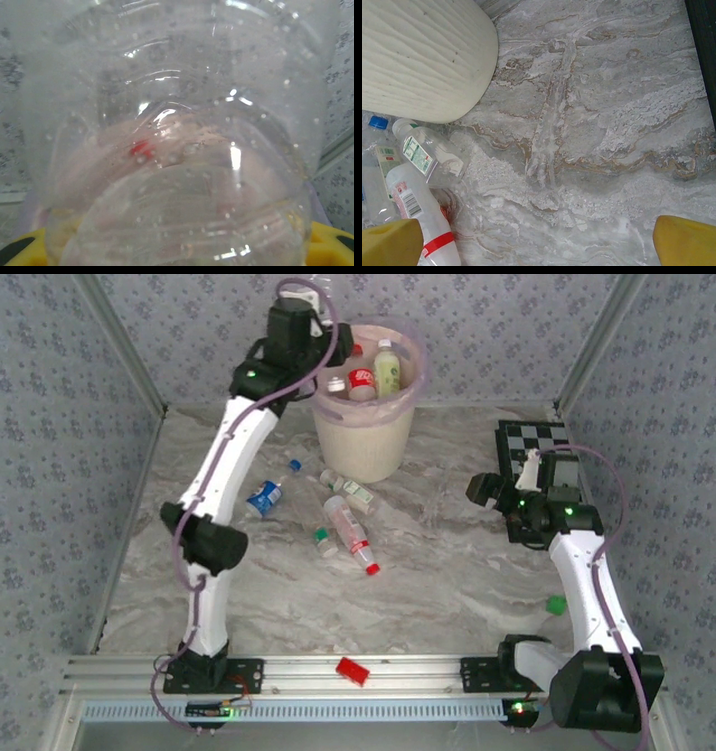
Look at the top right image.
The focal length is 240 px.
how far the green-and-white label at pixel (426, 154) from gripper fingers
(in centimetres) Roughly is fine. Around 30 cm.
